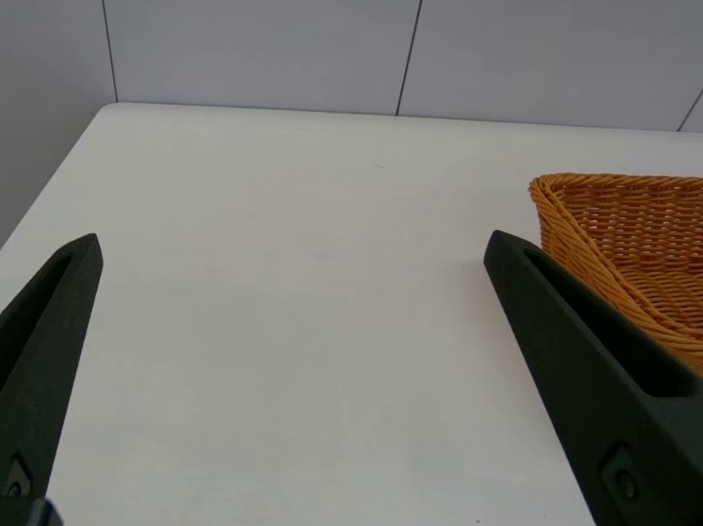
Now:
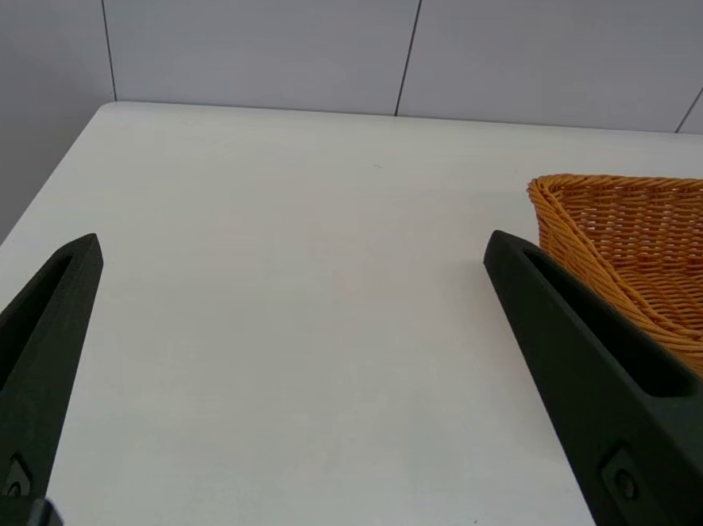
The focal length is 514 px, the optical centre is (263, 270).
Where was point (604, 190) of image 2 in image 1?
[605, 189]
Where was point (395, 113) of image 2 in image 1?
[397, 112]
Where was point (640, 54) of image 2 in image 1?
[642, 52]
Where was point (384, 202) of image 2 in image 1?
[386, 202]
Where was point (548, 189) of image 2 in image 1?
[549, 188]
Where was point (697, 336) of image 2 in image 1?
[700, 335]
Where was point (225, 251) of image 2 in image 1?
[227, 251]
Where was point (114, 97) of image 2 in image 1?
[116, 98]
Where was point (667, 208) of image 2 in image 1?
[669, 206]
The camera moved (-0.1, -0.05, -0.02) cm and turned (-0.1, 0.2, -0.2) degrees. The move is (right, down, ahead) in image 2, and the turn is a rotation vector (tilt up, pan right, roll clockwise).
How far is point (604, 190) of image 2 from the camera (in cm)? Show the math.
In image 1: (605, 189)
Lens distortion: small
Corrected for the turn = (605, 189) rotated by (0.1, -0.2, 0.2) degrees = (603, 189)
Shift in x = 603 - 604 = -1 px, too small to triangulate
Estimated depth ~ 43.2 cm
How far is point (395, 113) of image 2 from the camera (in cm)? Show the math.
In image 1: (397, 112)
Lens distortion: small
Corrected for the turn = (397, 112) rotated by (0.1, -0.2, 0.2) degrees = (396, 112)
Shift in x = 396 - 395 = 1 px, too small to triangulate
Estimated depth ~ 72.7 cm
